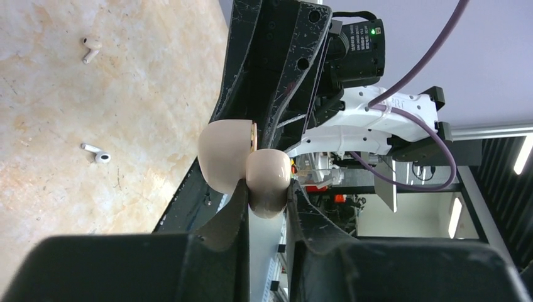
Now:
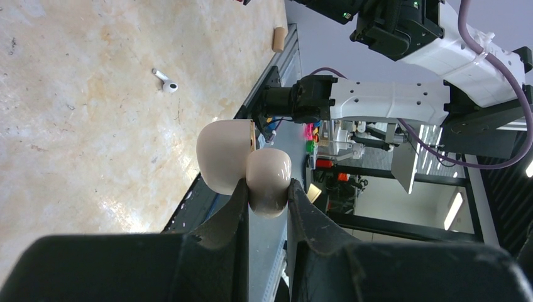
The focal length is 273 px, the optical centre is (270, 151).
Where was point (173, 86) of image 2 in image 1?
[105, 157]
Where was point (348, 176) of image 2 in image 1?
[345, 197]
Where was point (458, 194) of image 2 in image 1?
[456, 200]
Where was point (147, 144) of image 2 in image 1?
[82, 218]
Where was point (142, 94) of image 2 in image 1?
[70, 170]
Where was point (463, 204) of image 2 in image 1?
[463, 209]
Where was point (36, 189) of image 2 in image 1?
out of view
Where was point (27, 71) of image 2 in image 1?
out of view
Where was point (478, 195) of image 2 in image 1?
[475, 199]
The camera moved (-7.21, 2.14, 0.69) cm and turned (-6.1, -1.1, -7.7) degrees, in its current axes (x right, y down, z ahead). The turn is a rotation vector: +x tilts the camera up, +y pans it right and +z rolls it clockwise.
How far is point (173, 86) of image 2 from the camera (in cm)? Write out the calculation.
Same point in image 1: (105, 157)
Lens distortion: small
Without the rotation = (105, 157) rotated by (6.1, 1.1, 7.7) degrees = (113, 106)
Parallax in x = 113 - 173 = -60 px
Pixels from centre = 113 - 270 = -157 px
Depth = (focal length × move right - pixels from centre × move ahead) / parallax = (273 × (-7.21) - (-157) × 0.69) / (-60) = (-1968.33 - (-108.33)) / (-60) = -1860 / (-60) = 31.0 cm
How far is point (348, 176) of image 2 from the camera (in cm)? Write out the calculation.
Same point in image 1: (345, 197)
Lens distortion: small
Without the rotation = (345, 197) rotated by (6.1, 1.1, 7.7) degrees = (345, 178)
Parallax in x = 345 - 348 = -3 px, too small to triangulate
Depth by eye ≈ 600.6 cm
